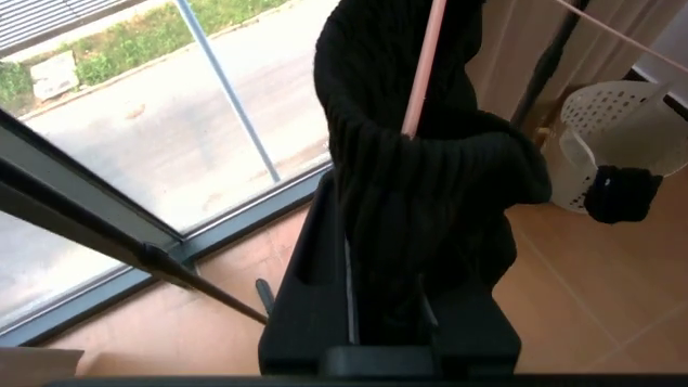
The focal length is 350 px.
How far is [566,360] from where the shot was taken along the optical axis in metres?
1.109

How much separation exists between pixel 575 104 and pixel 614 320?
73.3 centimetres

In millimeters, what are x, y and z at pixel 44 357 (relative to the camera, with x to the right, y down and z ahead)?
(-909, 498, 1070)

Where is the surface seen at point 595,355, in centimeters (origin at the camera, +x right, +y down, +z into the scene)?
(78.5, 50.5, 110.8)

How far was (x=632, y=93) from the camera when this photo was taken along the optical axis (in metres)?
1.190

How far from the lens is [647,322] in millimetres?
1140

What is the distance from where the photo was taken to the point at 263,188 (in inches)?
53.88

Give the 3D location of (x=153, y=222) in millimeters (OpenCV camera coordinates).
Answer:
(-622, 95, 1154)

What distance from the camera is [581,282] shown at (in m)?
1.212

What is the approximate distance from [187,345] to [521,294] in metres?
1.151

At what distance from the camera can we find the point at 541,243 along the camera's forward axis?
128.6 centimetres

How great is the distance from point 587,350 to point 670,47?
1.170 metres

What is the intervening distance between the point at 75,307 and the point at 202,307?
42.0cm

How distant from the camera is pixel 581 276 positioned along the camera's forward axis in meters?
1.221

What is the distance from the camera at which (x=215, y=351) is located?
1.195 m

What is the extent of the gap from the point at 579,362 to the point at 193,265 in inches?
52.51

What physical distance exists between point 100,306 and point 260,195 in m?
0.674

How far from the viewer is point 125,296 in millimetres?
1273
